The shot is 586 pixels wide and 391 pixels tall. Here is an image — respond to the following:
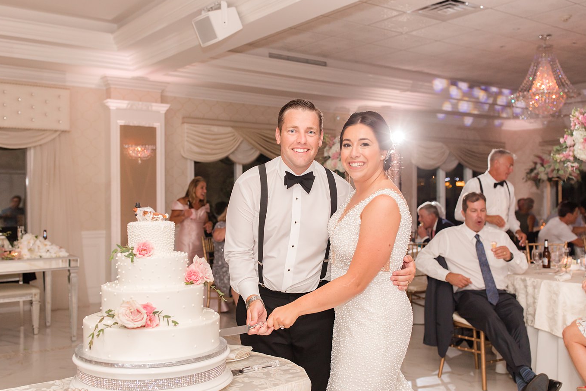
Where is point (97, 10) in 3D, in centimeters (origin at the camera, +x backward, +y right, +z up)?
(-656, -223, 211)

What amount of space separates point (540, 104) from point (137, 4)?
518 centimetres

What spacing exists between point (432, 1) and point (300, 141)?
4420mm

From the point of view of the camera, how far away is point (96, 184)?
8.29 m

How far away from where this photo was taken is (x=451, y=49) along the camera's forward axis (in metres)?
8.39

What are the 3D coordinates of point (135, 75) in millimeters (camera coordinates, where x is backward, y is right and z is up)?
(-7937, -2168, 1659)

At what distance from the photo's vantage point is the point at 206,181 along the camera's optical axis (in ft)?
31.2

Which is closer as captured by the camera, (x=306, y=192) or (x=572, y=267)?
(x=306, y=192)

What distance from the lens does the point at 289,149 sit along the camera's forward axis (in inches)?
100

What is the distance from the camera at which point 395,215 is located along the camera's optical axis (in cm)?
217

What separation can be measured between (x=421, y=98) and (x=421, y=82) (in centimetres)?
68

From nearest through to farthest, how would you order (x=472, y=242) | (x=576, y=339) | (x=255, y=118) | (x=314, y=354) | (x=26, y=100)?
(x=314, y=354) → (x=576, y=339) → (x=472, y=242) → (x=26, y=100) → (x=255, y=118)

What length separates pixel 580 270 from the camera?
504cm

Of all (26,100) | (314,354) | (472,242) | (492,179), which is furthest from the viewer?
(26,100)

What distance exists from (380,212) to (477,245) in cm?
304

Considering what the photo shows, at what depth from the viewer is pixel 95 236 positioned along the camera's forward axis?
8.31m

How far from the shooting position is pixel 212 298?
7365 millimetres

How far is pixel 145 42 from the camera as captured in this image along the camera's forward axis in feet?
22.8

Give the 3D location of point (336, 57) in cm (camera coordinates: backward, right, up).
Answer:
(-899, 68, 214)

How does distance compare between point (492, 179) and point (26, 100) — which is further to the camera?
point (26, 100)

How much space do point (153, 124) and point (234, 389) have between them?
22.1ft

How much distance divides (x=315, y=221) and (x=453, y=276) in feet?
8.57

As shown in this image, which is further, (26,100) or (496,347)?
(26,100)
